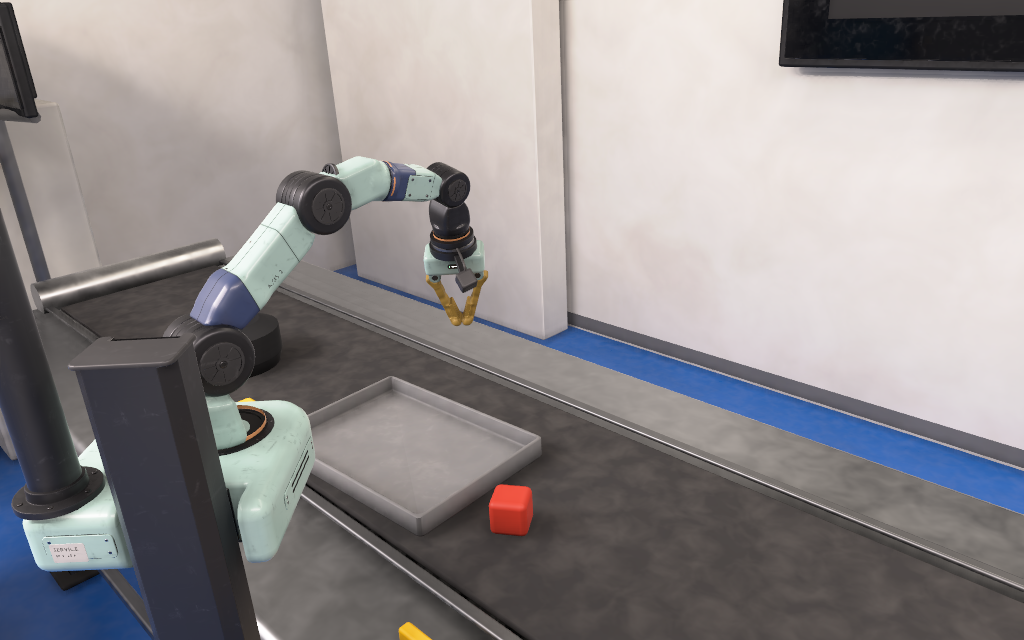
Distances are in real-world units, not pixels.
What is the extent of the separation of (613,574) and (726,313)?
2.47 metres

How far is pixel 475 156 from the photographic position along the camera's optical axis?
12.862ft

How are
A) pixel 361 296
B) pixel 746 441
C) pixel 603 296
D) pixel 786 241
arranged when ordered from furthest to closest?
pixel 603 296, pixel 786 241, pixel 361 296, pixel 746 441

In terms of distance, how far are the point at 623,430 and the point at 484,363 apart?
1.293 feet

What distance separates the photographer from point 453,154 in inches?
158.85

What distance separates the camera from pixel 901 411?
299.4 cm

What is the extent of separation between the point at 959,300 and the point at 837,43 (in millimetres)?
983

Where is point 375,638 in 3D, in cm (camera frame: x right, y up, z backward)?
(-18.2, -42.6, -104.4)

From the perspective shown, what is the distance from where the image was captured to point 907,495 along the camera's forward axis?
1.27 metres

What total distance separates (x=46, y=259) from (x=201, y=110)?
158.6cm

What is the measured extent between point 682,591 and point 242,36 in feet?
13.95

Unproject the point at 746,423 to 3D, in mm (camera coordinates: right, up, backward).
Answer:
(451, -199, -1504)

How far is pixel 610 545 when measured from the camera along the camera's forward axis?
3.858ft

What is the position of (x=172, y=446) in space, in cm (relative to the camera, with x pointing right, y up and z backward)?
(-32.4, -12.1, -74.7)

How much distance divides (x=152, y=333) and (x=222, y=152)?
272.3 cm

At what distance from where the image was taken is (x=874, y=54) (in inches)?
100.83

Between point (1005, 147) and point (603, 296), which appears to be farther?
point (603, 296)

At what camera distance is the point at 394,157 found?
14.442 feet

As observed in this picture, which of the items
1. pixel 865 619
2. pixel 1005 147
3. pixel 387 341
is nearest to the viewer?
pixel 865 619

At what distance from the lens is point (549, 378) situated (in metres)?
1.72

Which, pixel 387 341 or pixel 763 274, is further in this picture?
pixel 763 274

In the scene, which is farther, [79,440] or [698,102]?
[698,102]

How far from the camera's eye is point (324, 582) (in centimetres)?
115.1
